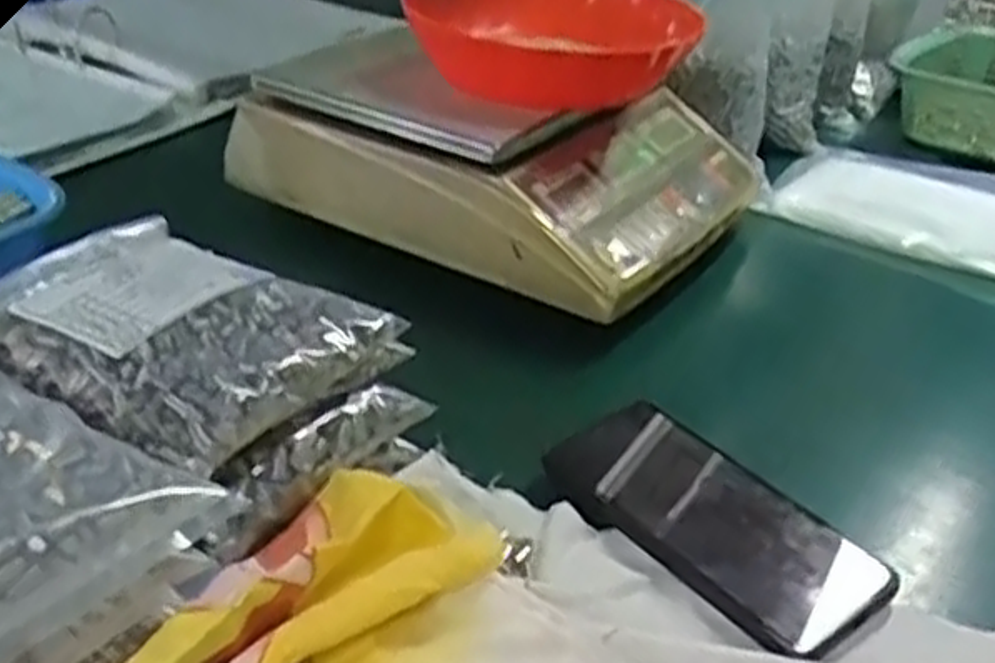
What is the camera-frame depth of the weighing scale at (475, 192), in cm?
79.9
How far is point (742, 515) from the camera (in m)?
0.49
